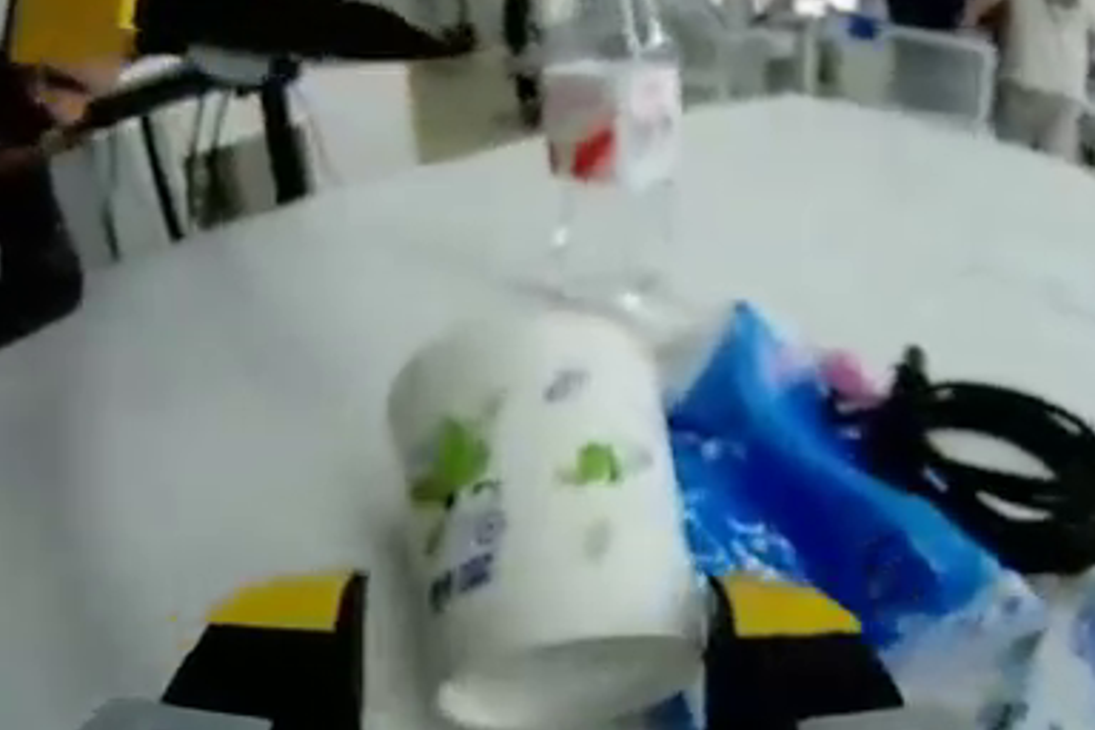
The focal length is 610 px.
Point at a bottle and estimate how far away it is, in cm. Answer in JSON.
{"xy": [614, 61], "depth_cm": 22.8}
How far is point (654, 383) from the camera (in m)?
0.14
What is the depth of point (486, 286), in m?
0.32
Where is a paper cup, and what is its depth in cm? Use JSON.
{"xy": [563, 600], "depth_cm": 9.0}
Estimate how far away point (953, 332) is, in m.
0.24
